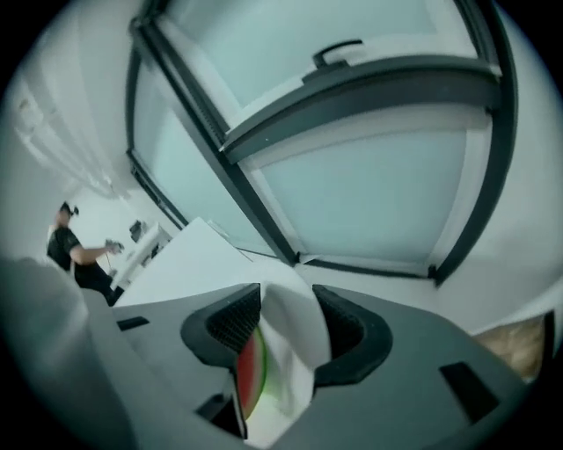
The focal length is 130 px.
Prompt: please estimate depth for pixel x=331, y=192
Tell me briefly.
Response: 45.9 centimetres or so.

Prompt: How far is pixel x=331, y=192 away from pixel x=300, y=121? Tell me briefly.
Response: approx 26.4 centimetres

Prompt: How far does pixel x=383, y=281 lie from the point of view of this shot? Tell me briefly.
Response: Its depth is about 58.1 centimetres.

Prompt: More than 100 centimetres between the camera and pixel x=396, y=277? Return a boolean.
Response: false

